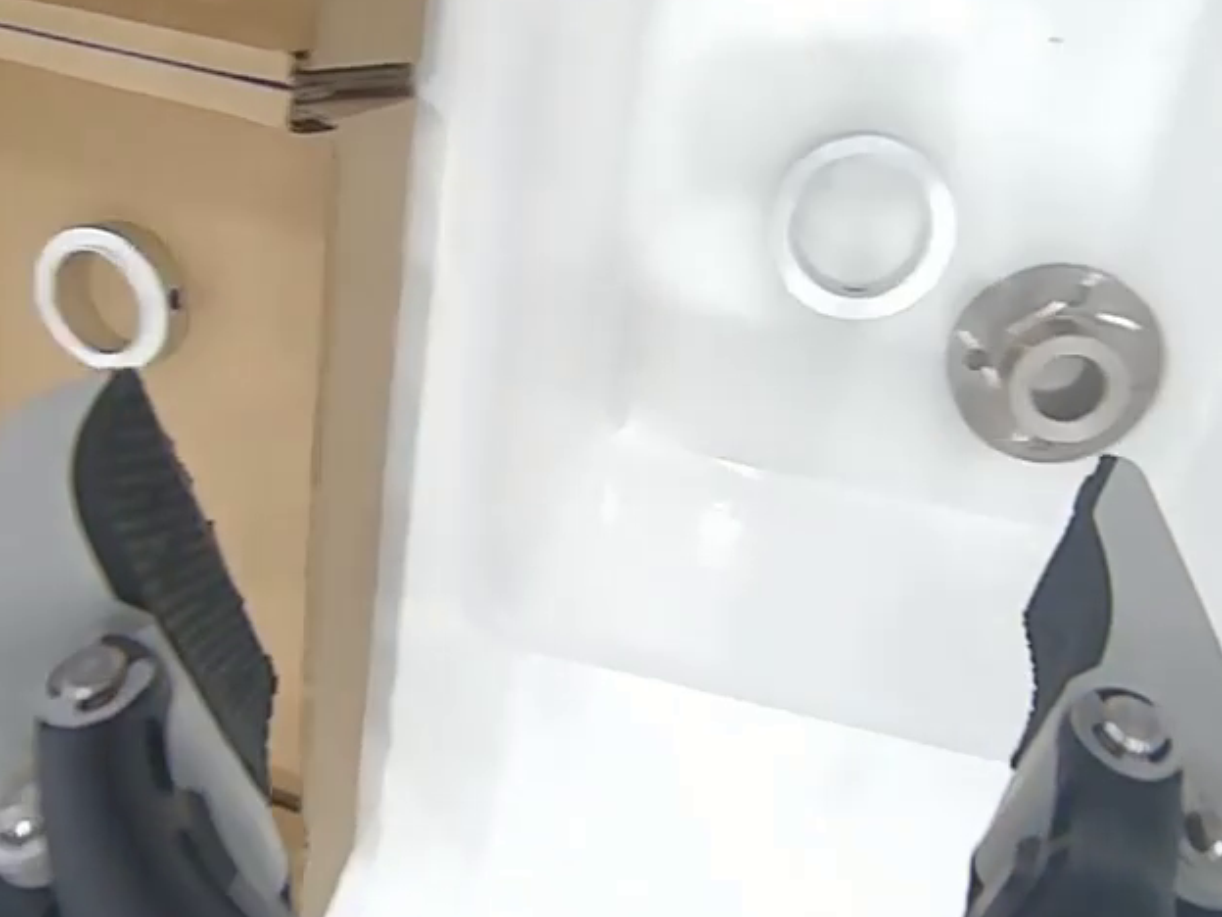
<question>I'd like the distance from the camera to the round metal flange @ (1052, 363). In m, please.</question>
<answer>about 0.242 m</answer>
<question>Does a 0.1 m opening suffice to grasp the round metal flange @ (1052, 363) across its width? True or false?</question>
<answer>true</answer>
